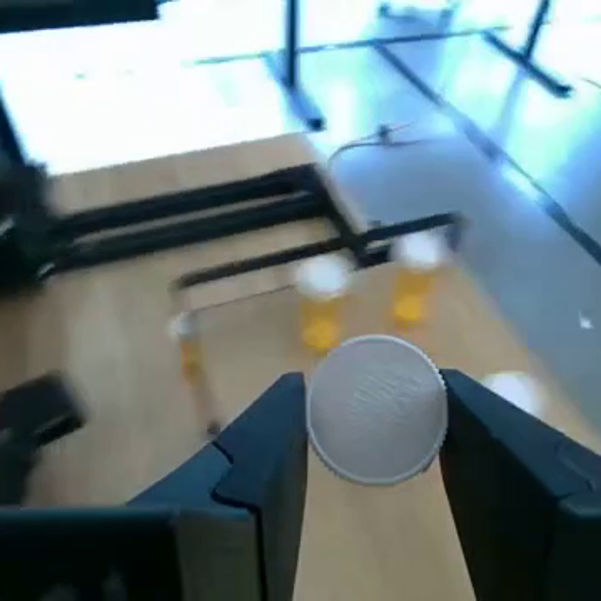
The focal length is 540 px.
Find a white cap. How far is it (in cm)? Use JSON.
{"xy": [323, 274], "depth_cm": 30.5}
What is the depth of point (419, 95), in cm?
257.2
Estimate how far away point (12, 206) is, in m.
0.515
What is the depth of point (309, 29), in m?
2.967
